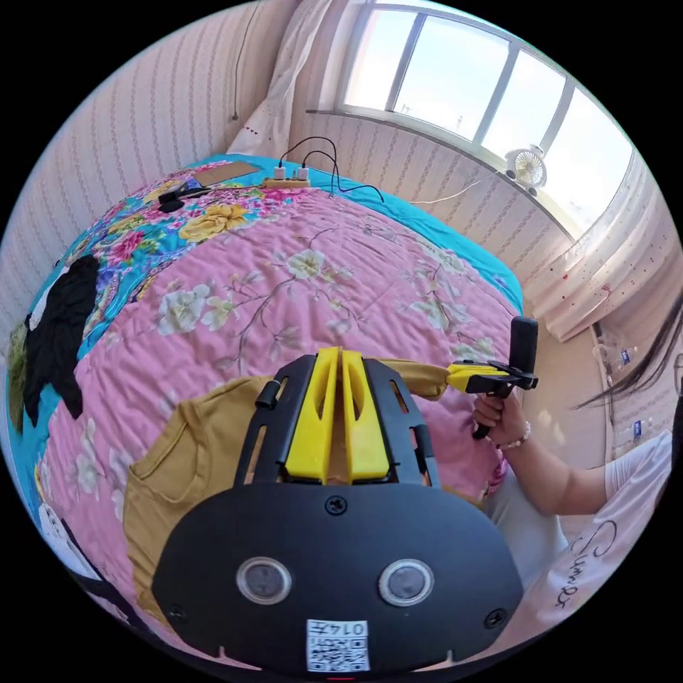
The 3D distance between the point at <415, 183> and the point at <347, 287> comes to 1130 millimetres.
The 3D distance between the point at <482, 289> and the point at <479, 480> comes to 491 millimetres.
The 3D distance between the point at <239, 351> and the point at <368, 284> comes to 280 millimetres.
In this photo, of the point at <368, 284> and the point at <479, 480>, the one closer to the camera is the point at <479, 480>.
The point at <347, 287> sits 387 millimetres from the camera.
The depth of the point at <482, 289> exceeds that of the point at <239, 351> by 203 millimetres.
